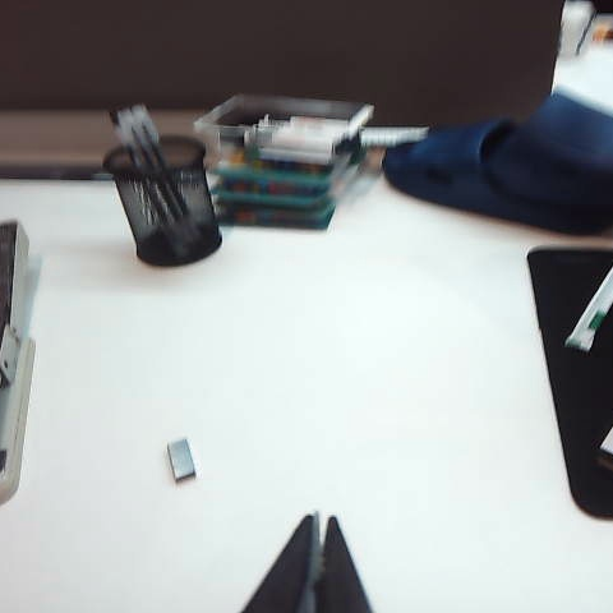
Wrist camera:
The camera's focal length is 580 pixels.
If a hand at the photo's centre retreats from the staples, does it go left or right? right
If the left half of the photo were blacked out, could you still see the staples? no
